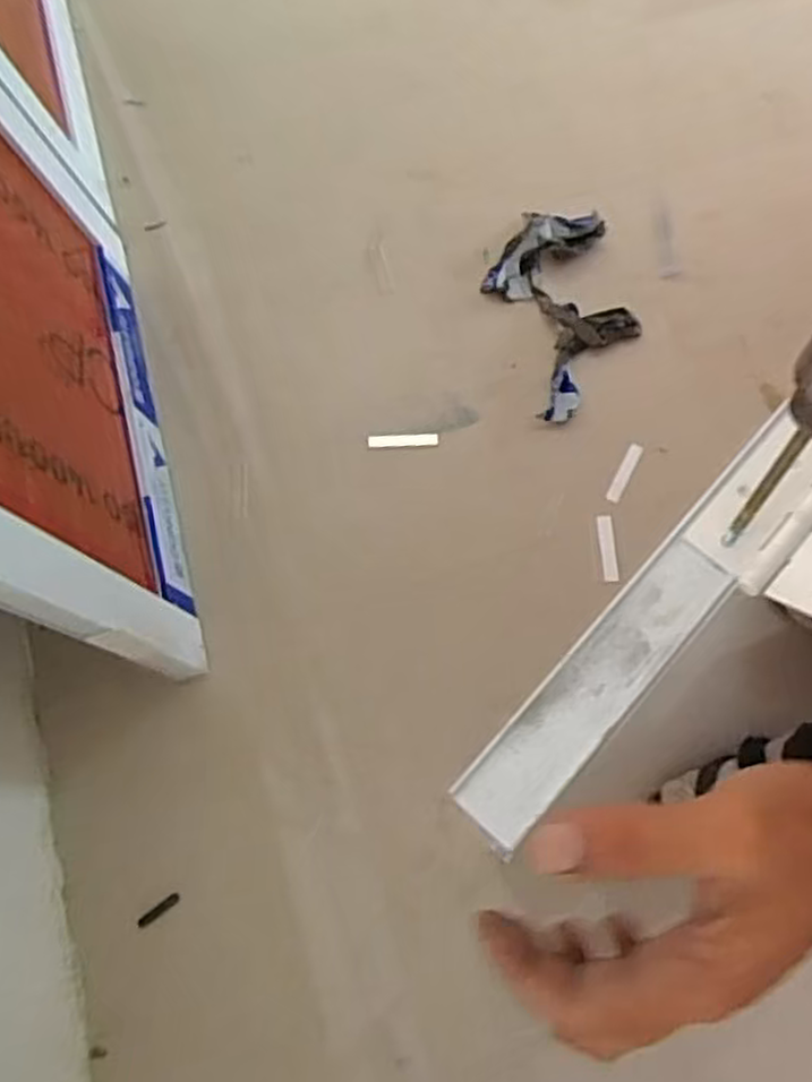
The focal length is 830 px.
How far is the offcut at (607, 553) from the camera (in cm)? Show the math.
Edges: (602, 515), (612, 583)
True size ~ 10.2 cm
Size in pixels = sqrt((612 - 602)**2 + (583 - 515)**2) = 69 px
Distance = focal length * true size / size in pixels = 830 * 10.2 / 69 = 122.7 cm
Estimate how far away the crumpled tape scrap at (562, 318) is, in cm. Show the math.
Edges: (504, 244), (579, 405)
True size ~ 29.0 cm
Size in pixels = sqrt((579 - 504)**2 + (405 - 244)**2) = 178 px
Distance = focal length * true size / size in pixels = 830 * 29.0 / 178 = 135.2 cm
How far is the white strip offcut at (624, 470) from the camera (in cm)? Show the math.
Edges: (638, 445), (609, 502)
True size ~ 9.9 cm
Size in pixels = sqrt((638 - 609)**2 + (502 - 445)**2) = 64 px
Distance = focal length * true size / size in pixels = 830 * 9.9 / 64 = 128.4 cm
